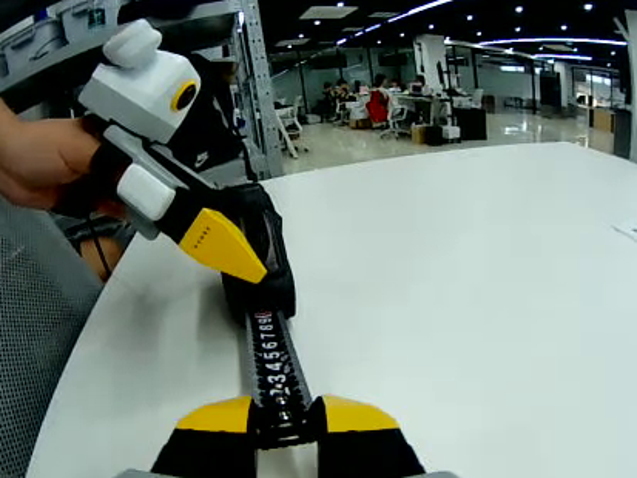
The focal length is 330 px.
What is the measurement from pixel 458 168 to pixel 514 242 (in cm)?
29.0

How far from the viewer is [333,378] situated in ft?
0.57

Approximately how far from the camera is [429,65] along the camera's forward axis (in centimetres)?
537.4

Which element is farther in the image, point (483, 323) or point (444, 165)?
point (444, 165)

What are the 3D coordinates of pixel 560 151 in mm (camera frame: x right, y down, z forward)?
(628, -223, 649)

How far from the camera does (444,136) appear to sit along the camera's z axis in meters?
4.29

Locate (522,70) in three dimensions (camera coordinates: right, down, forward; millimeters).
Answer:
(4173, -3366, 4990)

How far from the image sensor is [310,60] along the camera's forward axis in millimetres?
5799

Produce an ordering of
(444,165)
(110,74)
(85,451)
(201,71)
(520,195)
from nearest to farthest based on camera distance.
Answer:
(85,451), (110,74), (520,195), (444,165), (201,71)

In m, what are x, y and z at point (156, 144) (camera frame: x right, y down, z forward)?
(-0.124, -0.075, 0.224)

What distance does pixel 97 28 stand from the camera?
739 mm

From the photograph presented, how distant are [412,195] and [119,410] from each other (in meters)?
0.41

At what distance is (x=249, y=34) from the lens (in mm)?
845

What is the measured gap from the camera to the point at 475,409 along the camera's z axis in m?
0.14

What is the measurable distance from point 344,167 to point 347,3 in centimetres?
551.0

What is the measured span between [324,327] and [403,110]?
5.10 m

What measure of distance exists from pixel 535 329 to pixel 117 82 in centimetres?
32.1

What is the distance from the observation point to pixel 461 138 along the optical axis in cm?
435.4

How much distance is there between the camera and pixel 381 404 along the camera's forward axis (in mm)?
152

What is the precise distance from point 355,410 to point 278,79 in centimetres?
667.7

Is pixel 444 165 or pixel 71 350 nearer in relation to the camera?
pixel 71 350

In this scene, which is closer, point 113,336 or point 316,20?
point 113,336

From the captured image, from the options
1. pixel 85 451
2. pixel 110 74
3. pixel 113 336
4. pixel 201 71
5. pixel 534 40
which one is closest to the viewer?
pixel 85 451
